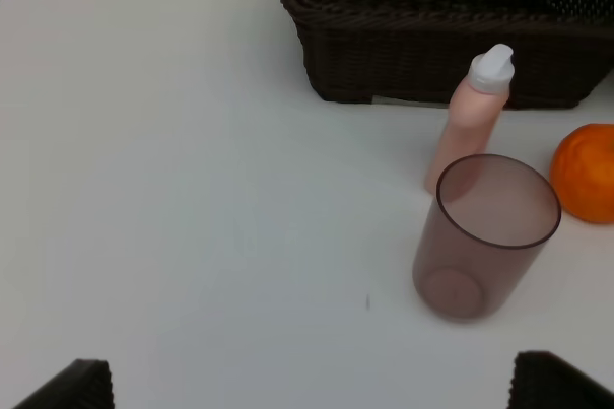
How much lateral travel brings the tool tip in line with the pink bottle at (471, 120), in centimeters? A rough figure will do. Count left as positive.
-12
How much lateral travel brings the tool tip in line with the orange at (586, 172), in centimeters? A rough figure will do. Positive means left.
-20
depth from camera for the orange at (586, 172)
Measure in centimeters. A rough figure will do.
43
